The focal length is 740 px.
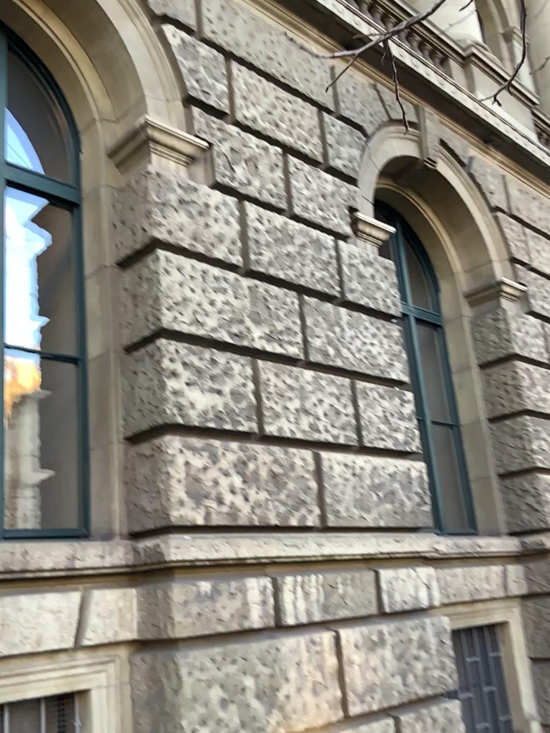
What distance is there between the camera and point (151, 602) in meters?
3.49

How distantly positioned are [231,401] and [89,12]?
241 cm

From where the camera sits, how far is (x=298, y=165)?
503cm

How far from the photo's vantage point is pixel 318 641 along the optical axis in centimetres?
395

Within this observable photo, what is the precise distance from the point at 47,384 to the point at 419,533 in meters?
2.62

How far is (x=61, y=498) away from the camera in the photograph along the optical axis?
4647mm

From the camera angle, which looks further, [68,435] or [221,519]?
[68,435]

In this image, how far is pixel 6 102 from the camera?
14.0 feet

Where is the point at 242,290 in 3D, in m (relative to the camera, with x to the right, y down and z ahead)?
(-0.19, -0.44, 4.32)

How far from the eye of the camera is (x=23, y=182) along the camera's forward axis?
4165 millimetres

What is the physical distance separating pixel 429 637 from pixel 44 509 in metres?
2.60

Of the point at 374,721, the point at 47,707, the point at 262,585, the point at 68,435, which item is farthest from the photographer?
the point at 68,435

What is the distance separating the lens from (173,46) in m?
4.49

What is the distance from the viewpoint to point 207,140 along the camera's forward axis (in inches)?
177

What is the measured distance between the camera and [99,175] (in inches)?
171

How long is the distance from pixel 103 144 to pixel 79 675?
2.94 m

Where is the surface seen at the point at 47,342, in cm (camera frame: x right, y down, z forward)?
(-143, -15, 460)

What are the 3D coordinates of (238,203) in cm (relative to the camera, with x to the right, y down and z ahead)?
(-22, -99, 450)

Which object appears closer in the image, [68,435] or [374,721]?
[374,721]

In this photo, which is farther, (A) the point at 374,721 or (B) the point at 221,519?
(A) the point at 374,721

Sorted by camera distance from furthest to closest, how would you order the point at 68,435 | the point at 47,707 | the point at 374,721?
1. the point at 68,435
2. the point at 374,721
3. the point at 47,707

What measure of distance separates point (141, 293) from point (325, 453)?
4.77ft

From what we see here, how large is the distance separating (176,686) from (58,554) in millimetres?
815
